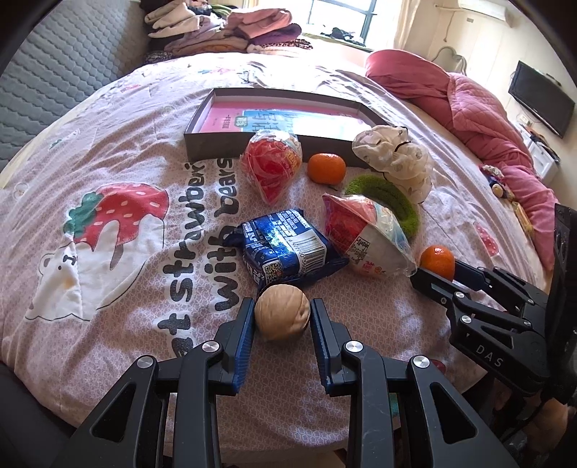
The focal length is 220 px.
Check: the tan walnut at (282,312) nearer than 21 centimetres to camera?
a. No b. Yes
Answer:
b
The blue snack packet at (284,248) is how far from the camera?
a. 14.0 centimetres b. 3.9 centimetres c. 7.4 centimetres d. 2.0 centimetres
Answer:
a
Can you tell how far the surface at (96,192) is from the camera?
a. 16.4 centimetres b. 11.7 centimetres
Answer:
a
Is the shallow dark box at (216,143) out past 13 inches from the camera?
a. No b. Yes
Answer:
a
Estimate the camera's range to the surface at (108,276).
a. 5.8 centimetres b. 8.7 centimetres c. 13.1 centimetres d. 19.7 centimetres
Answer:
c
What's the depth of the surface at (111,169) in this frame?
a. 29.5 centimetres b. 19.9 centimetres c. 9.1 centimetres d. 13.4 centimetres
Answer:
b
